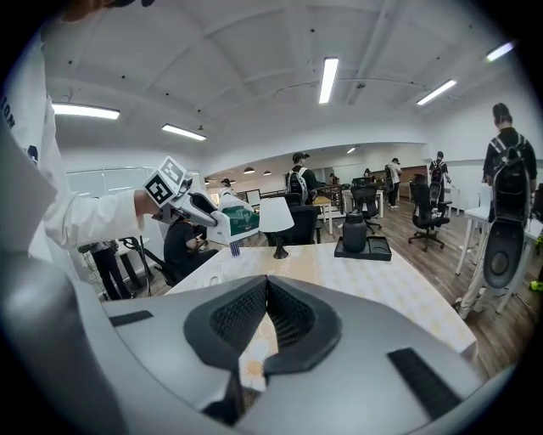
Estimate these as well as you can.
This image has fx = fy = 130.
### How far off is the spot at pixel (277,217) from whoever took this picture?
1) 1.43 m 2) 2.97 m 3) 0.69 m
3)

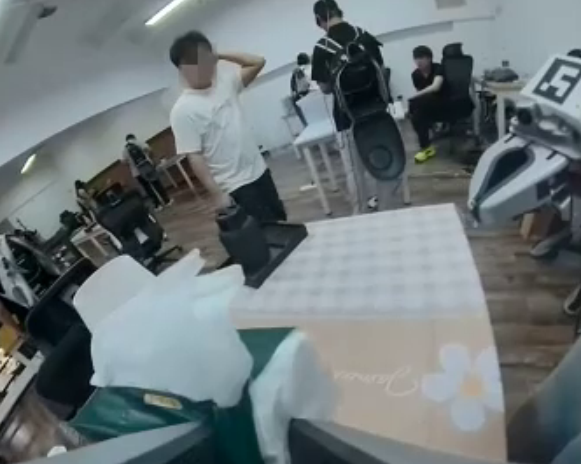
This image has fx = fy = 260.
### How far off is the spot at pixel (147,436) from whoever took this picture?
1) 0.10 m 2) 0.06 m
2)

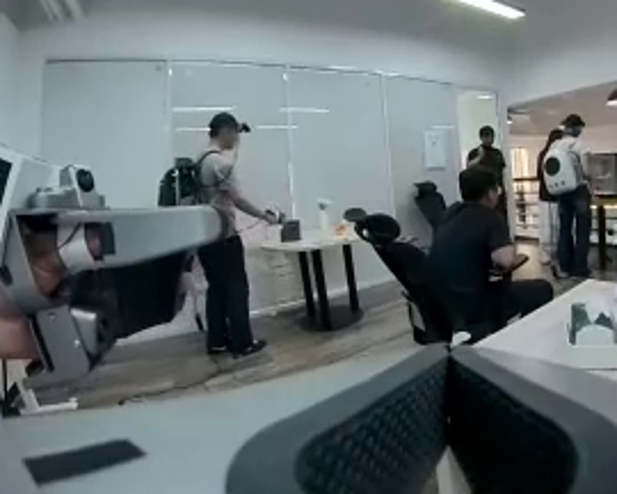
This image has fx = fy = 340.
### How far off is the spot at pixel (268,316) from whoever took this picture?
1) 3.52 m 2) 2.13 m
1)

